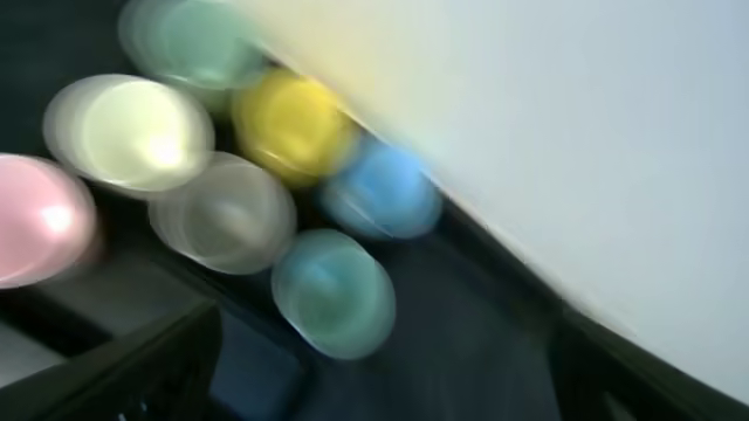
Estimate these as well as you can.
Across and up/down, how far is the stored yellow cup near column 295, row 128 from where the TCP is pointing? 6.9 cm left; 0.1 cm up
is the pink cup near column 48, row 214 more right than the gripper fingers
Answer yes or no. no
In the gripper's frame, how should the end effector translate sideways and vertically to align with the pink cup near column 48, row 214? 19.5 cm left; 2.6 cm down
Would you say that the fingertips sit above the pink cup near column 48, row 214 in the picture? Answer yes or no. no
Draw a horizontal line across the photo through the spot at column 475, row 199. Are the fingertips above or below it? below
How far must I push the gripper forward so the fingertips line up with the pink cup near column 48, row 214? 11.5 cm
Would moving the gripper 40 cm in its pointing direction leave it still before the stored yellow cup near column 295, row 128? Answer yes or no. no
